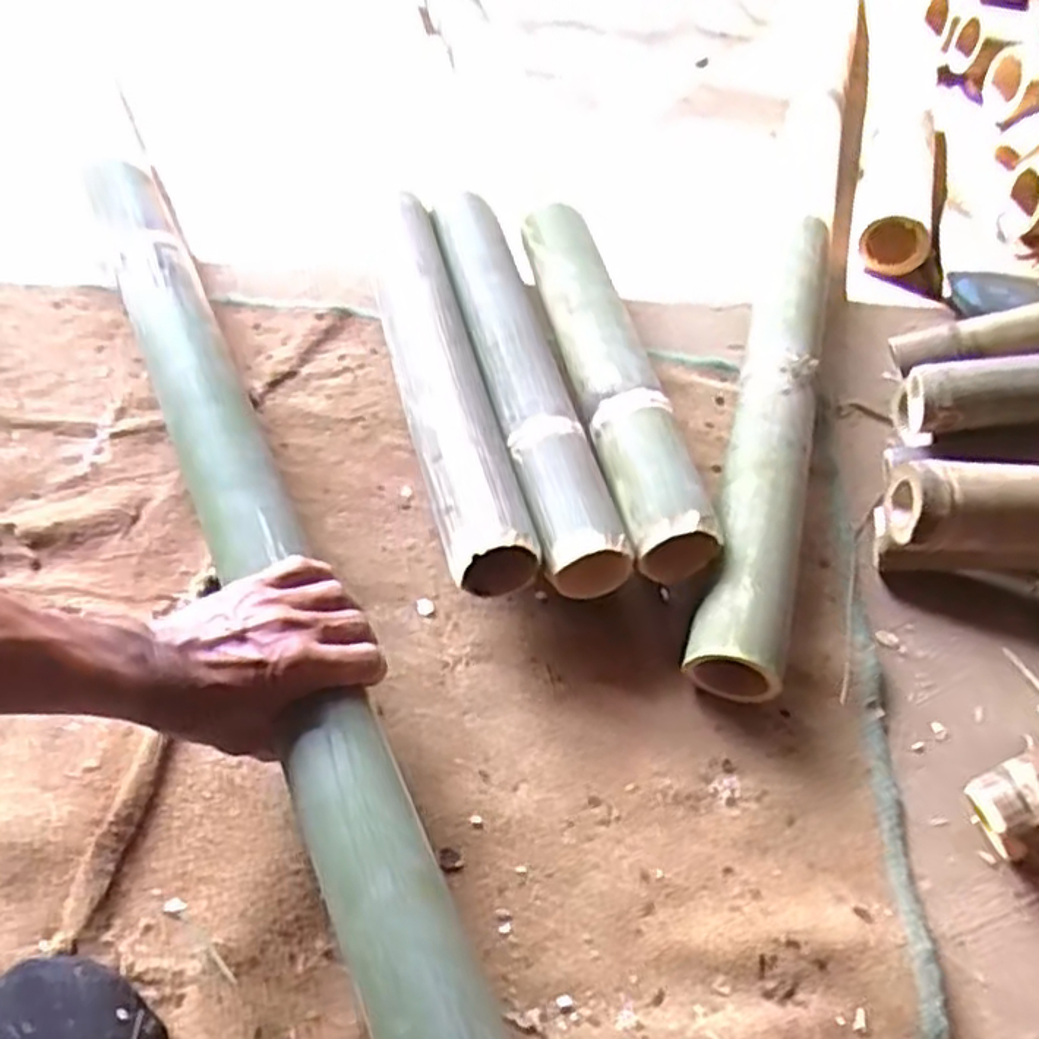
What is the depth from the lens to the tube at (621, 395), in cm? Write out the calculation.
Edge pixels: (553, 204), (691, 578)
Actual span parallel to the image plane ≈ 33.7 cm
Apparent span = sqrt((691 - 553)^2 + (578 - 204)^2) = 399 px
Focal length ≈ 900 px
Depth = focal length * actual span / apparent span = 900 * 33.7 / 399 = 76.0 cm
